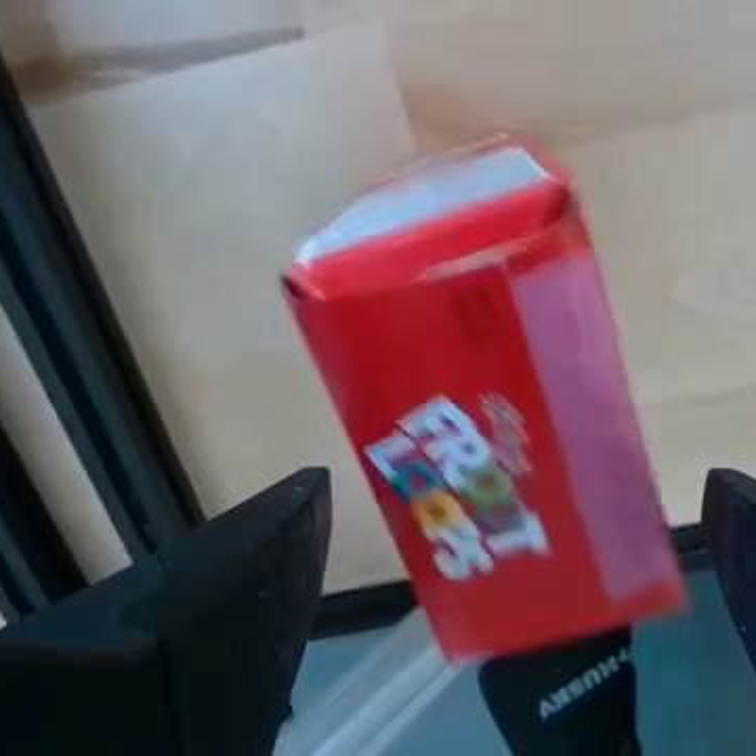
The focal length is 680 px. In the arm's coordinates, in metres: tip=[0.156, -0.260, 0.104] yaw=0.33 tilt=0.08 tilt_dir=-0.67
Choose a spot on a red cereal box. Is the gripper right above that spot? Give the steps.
Red cereal box: pixel (481, 400)
Where the gripper would land: (527, 502)
Offset right in the picture ≈ -0.007 m
Offset up in the picture ≈ 0.019 m
Picture right, in the arm's axes = (cos(yaw), sin(yaw)) = (cos(0.33), sin(0.33)) = (0.946, 0.324)
Picture up, in the arm's axes = (-sin(yaw), cos(yaw)) = (-0.324, 0.946)
Move = offset right * picture right + offset up * picture up = -0.007 * (0.946, 0.324) + 0.019 * (-0.324, 0.946) = (-0.013, 0.016) m
Goal = tip + move = (0.156, -0.260) + (-0.013, 0.016) = (0.143, -0.244) m
Distance to move = sqrt((-0.013)^2 + 0.016^2) = 0.021 m
Lined up (within 0.02 m)? 0.021 >= 0.02, so no
